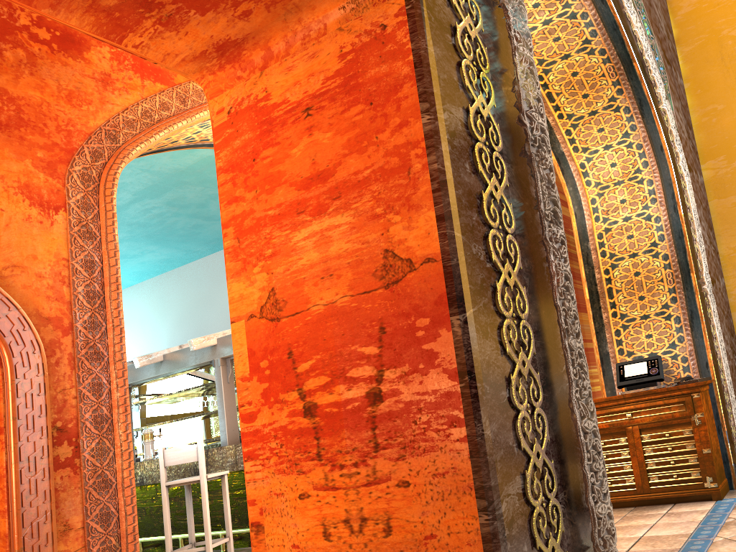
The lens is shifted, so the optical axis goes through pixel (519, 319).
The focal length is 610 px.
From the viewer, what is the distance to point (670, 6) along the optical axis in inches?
327

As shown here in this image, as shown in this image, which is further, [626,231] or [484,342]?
[626,231]

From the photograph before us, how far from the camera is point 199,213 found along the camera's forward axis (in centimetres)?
842

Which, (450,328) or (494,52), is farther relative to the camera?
(494,52)

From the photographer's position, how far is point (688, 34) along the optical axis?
8.16 m

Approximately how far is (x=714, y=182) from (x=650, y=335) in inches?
114

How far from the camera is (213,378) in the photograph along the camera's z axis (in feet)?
32.5

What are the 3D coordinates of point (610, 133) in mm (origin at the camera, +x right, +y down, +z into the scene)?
(913, -1856, 6092)

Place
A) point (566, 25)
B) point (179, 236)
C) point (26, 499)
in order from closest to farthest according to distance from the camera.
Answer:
1. point (26, 499)
2. point (566, 25)
3. point (179, 236)

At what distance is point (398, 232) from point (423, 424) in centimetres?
67

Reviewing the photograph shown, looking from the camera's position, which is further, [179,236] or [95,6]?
[179,236]

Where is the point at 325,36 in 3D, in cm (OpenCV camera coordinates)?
(-75, -109, 234)

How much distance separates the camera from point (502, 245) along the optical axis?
2.32 m

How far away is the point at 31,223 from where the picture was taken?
12.6 feet

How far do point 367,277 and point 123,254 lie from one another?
918 centimetres

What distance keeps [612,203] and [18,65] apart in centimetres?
489

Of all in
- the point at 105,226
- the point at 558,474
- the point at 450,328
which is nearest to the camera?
the point at 450,328

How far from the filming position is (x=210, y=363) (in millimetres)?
7891

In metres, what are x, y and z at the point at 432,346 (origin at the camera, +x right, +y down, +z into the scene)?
(-0.28, 0.09, 2.05)

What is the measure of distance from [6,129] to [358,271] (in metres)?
3.24

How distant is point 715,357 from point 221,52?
500 centimetres

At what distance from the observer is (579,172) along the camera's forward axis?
21.0 ft

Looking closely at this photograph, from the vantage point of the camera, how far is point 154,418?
416 inches
